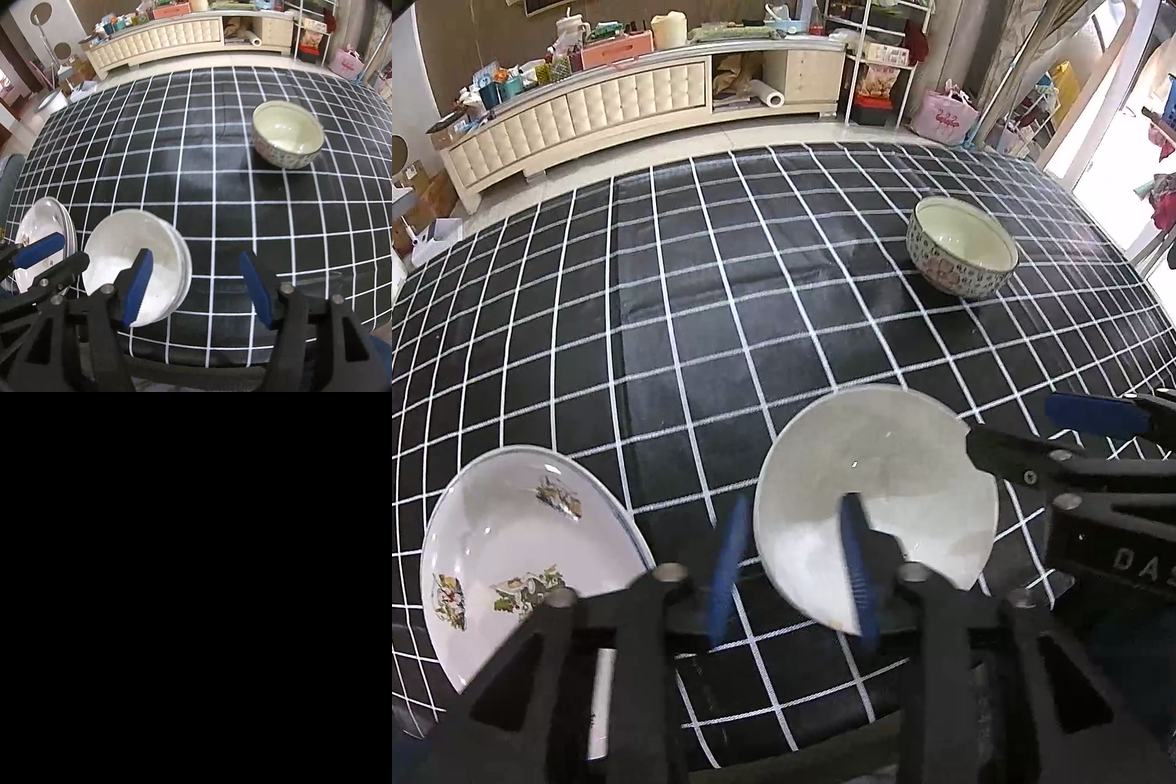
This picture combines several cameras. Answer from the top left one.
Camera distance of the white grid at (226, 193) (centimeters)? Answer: 24.0 centimeters
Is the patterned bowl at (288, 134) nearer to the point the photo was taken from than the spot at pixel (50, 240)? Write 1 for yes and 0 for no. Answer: 0
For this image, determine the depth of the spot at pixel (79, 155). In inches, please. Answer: 12.7 inches
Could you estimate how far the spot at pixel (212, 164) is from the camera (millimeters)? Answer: 261 millimeters
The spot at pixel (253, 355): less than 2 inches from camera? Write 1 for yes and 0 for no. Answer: 0
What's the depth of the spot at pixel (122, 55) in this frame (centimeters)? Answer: 112.7 centimeters
